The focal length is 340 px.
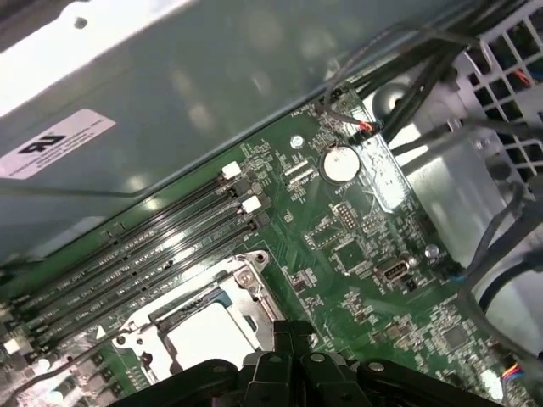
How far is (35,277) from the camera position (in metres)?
0.19

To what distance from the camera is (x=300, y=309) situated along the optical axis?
19.5 centimetres

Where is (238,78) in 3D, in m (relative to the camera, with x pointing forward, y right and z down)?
(0.110, -0.010, -0.042)

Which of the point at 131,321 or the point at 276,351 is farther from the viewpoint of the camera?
the point at 131,321

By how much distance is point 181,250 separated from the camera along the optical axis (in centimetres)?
19.2

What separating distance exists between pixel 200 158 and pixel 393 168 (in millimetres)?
110

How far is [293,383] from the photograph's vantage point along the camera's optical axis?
0.11 metres

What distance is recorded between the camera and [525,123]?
177 millimetres

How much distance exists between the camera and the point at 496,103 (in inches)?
7.38

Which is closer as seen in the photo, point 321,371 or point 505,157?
point 321,371

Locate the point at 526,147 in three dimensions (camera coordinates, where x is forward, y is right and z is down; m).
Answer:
(0.186, 0.144, -0.033)

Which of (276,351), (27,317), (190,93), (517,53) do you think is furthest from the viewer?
(27,317)

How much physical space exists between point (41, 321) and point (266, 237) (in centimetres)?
13.6

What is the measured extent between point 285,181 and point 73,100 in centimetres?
13.3

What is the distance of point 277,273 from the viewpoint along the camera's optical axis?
0.19 meters

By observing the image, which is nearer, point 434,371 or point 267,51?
point 267,51

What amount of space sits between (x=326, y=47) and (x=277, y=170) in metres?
0.08

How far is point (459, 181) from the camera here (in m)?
0.21

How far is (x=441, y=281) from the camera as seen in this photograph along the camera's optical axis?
19.6cm

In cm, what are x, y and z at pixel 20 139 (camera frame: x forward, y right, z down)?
(7.3, -5.5, -1.5)

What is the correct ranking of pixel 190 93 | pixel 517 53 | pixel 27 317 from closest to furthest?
pixel 190 93, pixel 517 53, pixel 27 317

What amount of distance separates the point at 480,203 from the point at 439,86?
0.254 ft

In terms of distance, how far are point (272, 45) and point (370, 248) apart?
0.435ft
